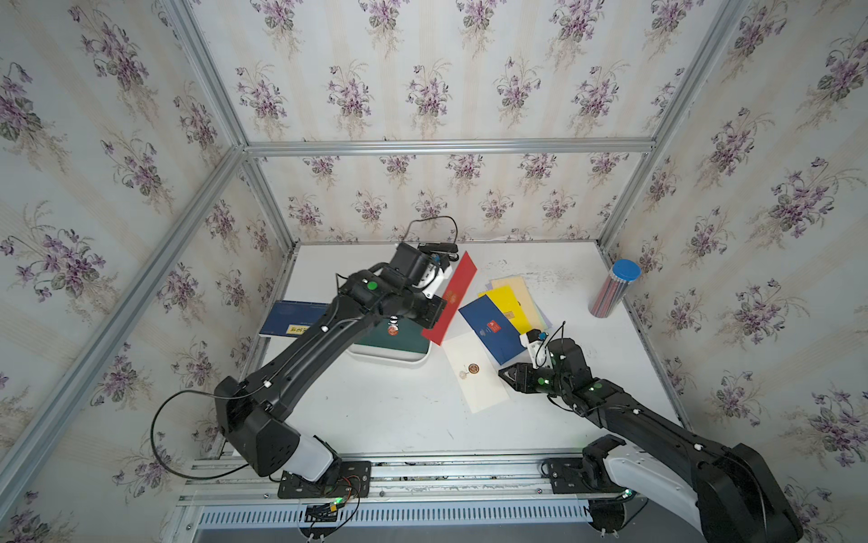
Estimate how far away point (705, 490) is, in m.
0.420
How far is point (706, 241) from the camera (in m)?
0.832
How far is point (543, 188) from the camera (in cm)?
111.6
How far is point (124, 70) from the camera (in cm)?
61.5
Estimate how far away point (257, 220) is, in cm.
107.9
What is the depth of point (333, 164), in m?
1.036
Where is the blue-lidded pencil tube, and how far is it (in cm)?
(607, 296), 95.3 cm
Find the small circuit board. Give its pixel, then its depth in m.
(320, 511), 0.717 m
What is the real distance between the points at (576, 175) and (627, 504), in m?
0.899
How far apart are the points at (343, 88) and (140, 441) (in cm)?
91.0
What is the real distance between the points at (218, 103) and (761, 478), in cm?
126.7
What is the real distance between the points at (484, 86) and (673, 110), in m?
0.514
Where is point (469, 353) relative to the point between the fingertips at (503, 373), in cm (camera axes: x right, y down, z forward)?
-7.8, -2.8, 10.1
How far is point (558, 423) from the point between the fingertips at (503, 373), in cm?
18.1
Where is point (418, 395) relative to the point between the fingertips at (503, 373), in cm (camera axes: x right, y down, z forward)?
-22.1, 6.5, 2.2
